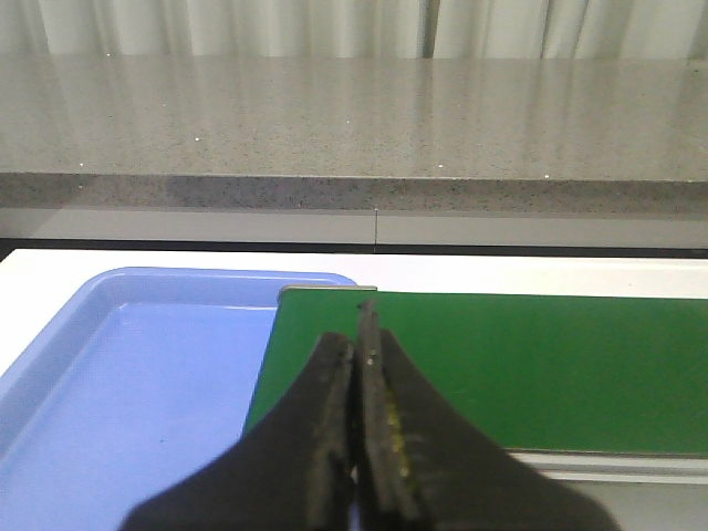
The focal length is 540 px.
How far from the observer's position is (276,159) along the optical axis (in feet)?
2.018

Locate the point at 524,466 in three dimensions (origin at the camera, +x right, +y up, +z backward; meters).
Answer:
(0.021, -0.028, -0.067)

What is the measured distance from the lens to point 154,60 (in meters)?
1.065

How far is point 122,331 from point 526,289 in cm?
38.7

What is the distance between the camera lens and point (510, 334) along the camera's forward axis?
386 mm

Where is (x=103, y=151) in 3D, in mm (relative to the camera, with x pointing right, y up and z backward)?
(-294, 105, -639)

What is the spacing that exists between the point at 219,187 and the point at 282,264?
4.22 inches

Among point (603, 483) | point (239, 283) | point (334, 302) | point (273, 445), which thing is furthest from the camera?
point (239, 283)

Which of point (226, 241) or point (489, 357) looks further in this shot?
point (226, 241)

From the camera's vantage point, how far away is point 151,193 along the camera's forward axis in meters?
0.588

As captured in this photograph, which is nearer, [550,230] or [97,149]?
[550,230]

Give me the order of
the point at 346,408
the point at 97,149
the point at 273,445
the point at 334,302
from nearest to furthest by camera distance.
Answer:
1. the point at 273,445
2. the point at 346,408
3. the point at 334,302
4. the point at 97,149

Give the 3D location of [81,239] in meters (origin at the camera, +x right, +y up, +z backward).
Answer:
(-0.313, 0.002, -0.624)

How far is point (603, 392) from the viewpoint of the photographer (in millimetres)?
337

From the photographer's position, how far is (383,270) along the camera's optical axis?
23.04 inches

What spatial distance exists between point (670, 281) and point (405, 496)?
0.575 meters

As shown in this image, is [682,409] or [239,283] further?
[239,283]

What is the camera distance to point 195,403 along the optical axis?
41.5 centimetres

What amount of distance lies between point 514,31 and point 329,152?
61.8 cm

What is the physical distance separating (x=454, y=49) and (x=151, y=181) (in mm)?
729

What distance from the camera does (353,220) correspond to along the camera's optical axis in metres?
0.599

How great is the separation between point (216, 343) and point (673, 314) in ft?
1.193

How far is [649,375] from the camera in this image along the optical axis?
0.349 metres
